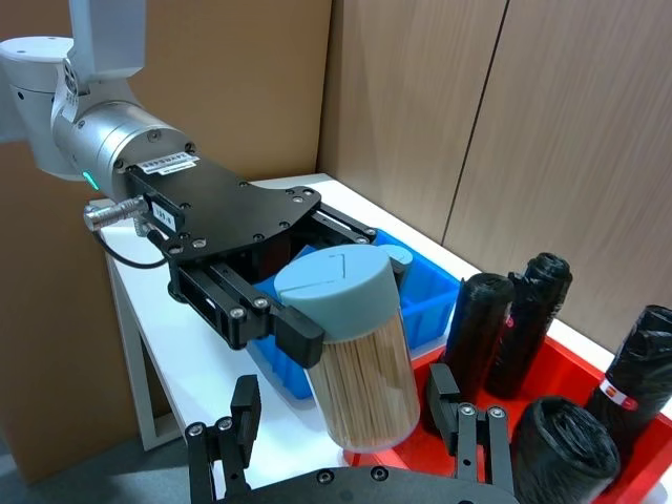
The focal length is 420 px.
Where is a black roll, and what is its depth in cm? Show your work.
Position in the image: (486, 294)
Endpoints: (451, 328), (496, 342)
Size in pixels = √((496 − 451)² + (342 − 328)²) = 47 px
Physical size ≈ 3.7 cm
Distance = focal length × physical size / size in pixels = 420 × 3.7 / 47 = 33.1 cm
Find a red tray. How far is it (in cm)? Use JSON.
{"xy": [559, 373], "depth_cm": 41.0}
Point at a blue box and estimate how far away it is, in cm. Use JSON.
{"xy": [435, 305], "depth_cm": 45.4}
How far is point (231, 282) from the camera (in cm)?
16.4
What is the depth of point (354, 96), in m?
0.82
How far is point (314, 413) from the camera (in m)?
0.39
